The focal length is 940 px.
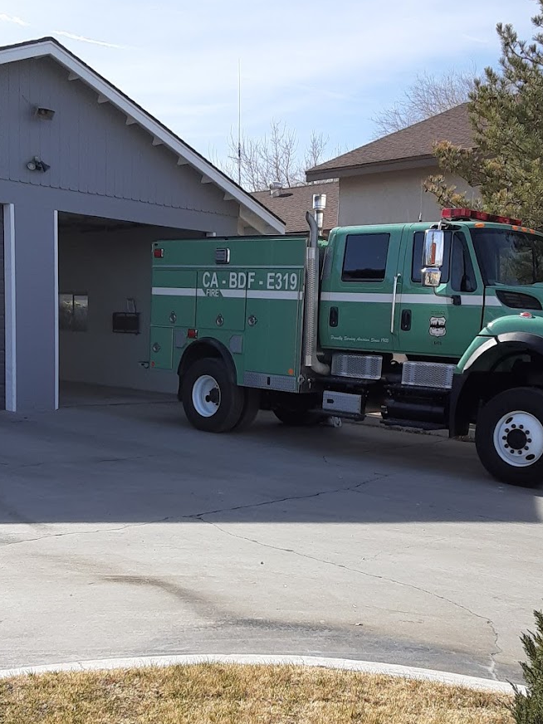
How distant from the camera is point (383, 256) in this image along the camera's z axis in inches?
462

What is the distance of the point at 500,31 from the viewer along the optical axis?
1486 cm

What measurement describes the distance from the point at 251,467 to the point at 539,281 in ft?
13.3

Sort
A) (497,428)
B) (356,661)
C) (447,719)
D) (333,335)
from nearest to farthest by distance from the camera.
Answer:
1. (447,719)
2. (356,661)
3. (497,428)
4. (333,335)

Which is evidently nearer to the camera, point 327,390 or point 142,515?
point 142,515

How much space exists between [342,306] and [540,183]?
3676 mm

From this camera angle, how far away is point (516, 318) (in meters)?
10.3

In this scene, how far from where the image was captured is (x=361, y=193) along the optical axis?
23.5 metres

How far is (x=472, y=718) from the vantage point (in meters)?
4.05

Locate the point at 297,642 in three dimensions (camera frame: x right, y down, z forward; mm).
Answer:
(146, 1557, 5111)

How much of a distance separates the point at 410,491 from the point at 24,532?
164 inches

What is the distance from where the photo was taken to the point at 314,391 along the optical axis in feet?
41.1

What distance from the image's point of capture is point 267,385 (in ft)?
41.4

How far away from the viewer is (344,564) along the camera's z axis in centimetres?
686

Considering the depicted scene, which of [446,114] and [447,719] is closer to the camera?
[447,719]

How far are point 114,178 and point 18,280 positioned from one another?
8.86ft

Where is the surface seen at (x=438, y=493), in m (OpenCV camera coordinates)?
(1.76, 1.38, 9.76)

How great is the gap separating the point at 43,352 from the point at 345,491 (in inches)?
292

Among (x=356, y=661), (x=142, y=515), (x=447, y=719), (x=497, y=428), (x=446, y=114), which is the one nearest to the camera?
(x=447, y=719)

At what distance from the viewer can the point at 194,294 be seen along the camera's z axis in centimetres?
1368

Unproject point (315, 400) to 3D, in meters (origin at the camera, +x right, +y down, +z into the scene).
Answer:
(0.63, 0.56, 13.53)

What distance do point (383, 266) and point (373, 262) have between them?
0.53ft
